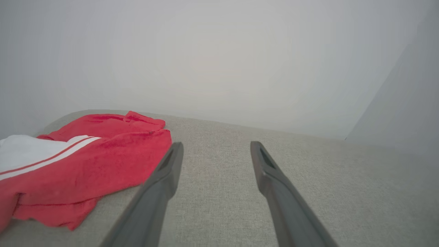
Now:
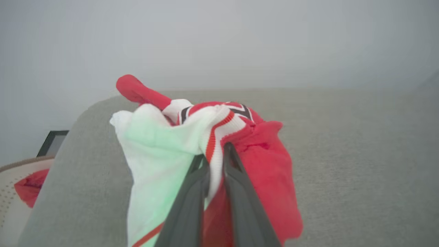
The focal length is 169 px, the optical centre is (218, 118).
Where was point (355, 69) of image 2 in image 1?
[275, 110]
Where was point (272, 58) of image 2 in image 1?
[213, 96]
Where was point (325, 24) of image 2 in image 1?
[245, 76]
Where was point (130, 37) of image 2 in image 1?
[114, 71]
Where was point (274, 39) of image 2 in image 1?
[213, 84]
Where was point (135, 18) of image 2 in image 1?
[121, 59]
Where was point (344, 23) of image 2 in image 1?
[257, 77]
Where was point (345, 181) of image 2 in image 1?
[234, 153]
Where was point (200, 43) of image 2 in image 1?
[162, 80]
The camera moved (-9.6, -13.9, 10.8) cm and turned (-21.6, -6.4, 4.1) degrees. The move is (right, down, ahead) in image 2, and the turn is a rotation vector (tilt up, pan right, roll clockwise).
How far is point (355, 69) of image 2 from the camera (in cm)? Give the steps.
Match in image 1: (275, 110)
Lens distortion: too large to triangulate
Depth by eye ≈ 43.4 cm
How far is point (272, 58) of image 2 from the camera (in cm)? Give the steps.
Match in image 1: (213, 96)
Lens distortion: small
With the camera's turn undone = (213, 96) rotated by (21.6, 6.4, -4.1) degrees = (228, 24)
Parallax in x = 228 - 272 = -44 px
Pixels from centre = 228 - 218 = 10 px
Depth = (focal length * move right - pixels from centre * move ahead) / parallax = (169 * (-9.6) - 10 * 10.8) / (-44) = (-1622.4 - 108) / (-44) = -1730.4 / (-44) = 39.3 cm
